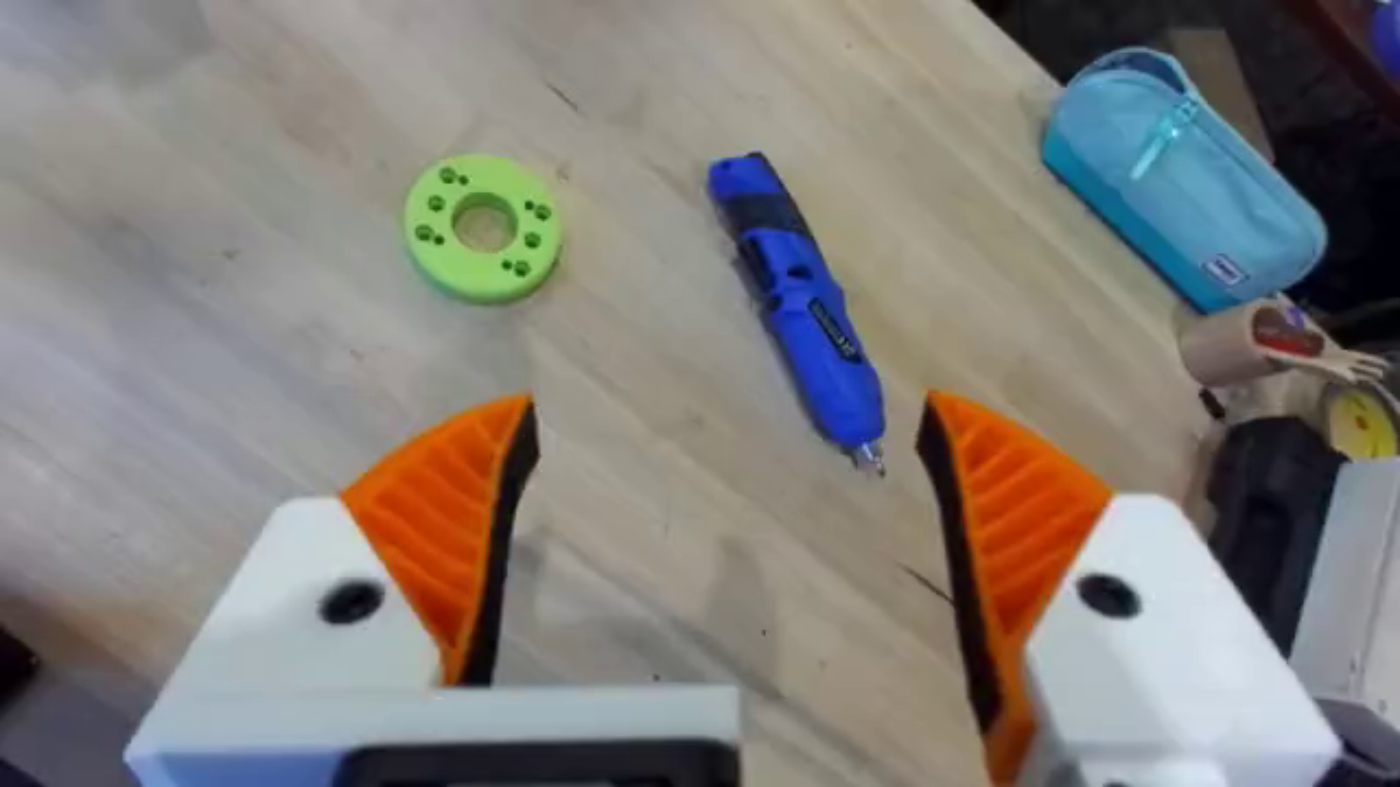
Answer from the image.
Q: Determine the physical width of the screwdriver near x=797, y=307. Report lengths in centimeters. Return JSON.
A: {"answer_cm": 5.2}
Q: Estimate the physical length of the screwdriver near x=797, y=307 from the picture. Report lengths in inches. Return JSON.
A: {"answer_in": 8.6}
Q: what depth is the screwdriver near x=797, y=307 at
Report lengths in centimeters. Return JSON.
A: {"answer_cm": 49.4}
